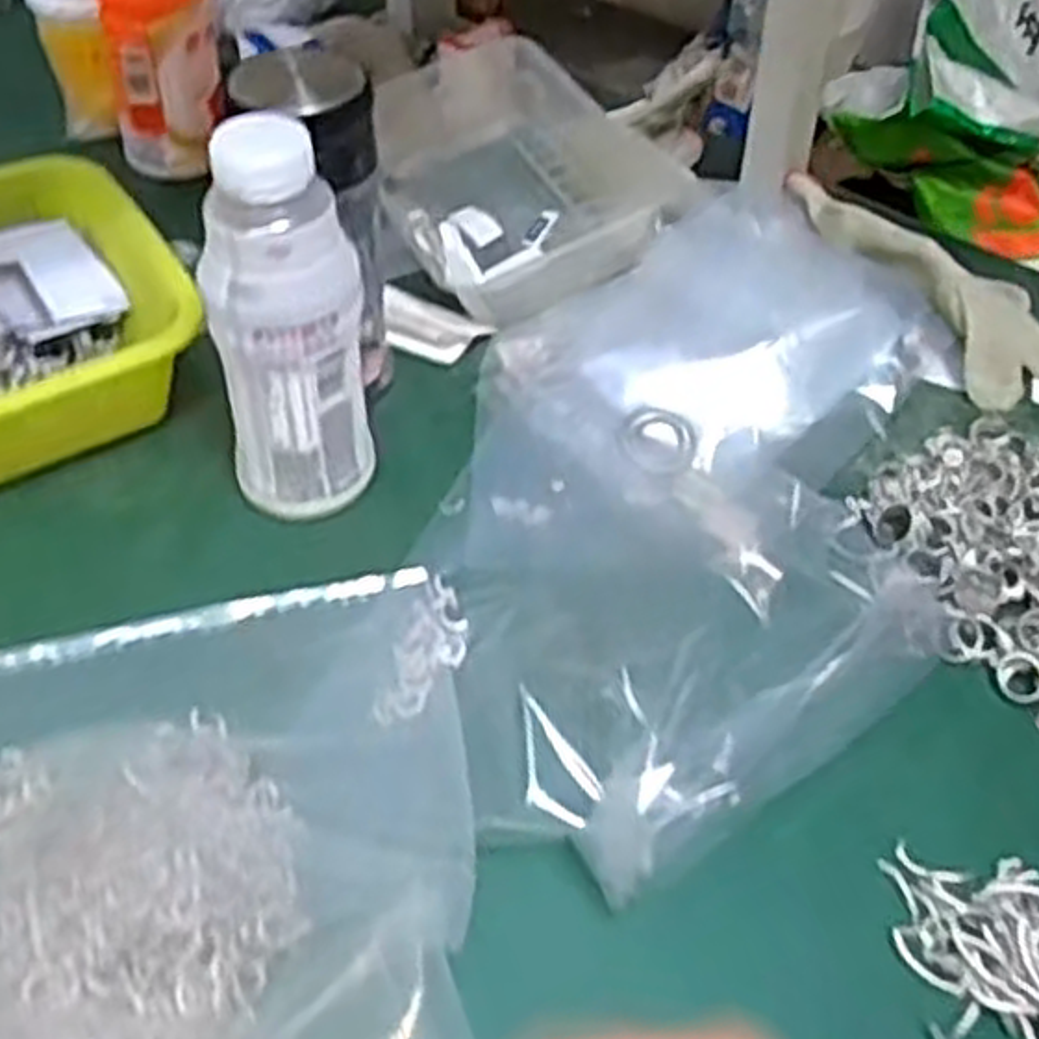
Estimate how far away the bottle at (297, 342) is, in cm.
55.3
